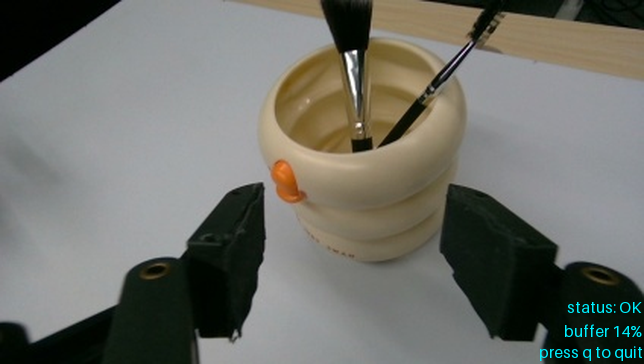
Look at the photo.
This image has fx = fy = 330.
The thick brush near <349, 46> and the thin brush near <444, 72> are 2.0 inches apart.
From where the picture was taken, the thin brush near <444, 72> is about 5.6 inches away.
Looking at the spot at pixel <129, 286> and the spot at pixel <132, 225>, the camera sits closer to the spot at pixel <129, 286>.
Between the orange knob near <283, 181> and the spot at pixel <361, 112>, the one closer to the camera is the orange knob near <283, 181>.
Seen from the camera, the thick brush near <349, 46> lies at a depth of 6.6 inches.
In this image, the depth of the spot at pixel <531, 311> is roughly 2.7 inches.
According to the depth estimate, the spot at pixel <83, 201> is 11.9 inches from the camera.
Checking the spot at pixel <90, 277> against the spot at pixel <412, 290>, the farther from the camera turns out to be the spot at pixel <90, 277>.
